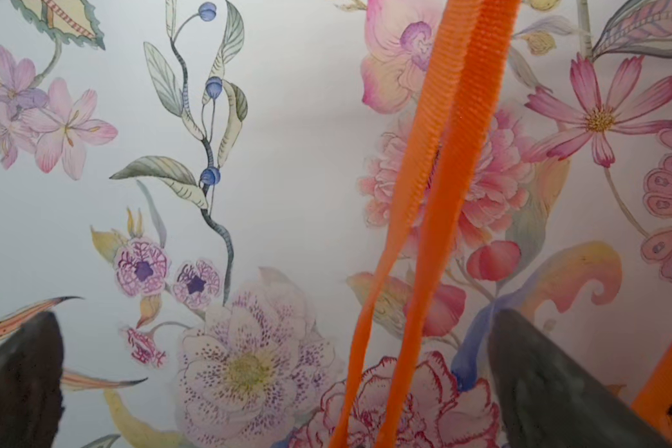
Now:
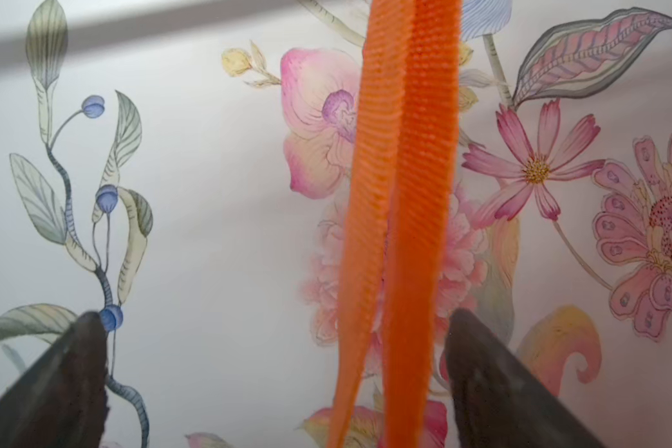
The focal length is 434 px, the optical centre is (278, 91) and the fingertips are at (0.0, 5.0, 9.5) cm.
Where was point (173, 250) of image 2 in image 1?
[261, 134]
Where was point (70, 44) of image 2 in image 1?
out of view
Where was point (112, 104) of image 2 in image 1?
[222, 11]
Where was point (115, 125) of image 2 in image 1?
[223, 29]
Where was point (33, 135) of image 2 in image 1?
[161, 29]
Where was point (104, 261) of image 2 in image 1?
[209, 134]
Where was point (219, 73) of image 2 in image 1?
out of view
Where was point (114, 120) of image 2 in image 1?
[223, 24]
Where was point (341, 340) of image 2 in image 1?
[388, 229]
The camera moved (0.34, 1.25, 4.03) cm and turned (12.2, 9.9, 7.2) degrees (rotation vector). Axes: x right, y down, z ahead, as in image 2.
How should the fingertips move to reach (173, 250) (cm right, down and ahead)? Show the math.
Same point in image 1: (261, 134)
Lens distortion: small
Without the rotation = (261, 134) rotated by (-12.2, -9.9, -7.2) degrees = (194, 240)
Parallax in x = 194 - 173 = 21 px
Pixels from centre = 194 - 278 = -84 px
Depth = (focal length * move right - pixels from centre * move ahead) / parallax = (434 * 0.34 - (-84) * 4.03) / 21 = (147.56 - (-338.52)) / 21 = 486.08 / 21 = 23.1 cm
Right of the camera: about -5.6 cm
Down from the camera: about 7.9 cm
Offset = (right, down, depth) - fingertips = (-5.6, 7.9, 23.1) - (0.0, 5.0, 9.5) = (-5.6, 2.9, 13.6) cm
Between the fingers? no
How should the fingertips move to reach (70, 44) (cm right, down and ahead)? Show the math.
Same point in image 1: out of view, so can't triangulate
Depth: about 24.2 cm
Right of the camera = (x - centre x) * depth / focal length = (70 - 278) * 24.2 / 434 = -11.6 cm
Down from the camera = (y - centre y) * depth / focal length = (44 - 91) * 24.2 / 434 = -2.6 cm
Offset = (right, down, depth) - fingertips = (-11.6, -2.6, 24.2) - (0.0, 5.0, 9.5) = (-11.6, -7.6, 14.7) cm
Between the fingers? no
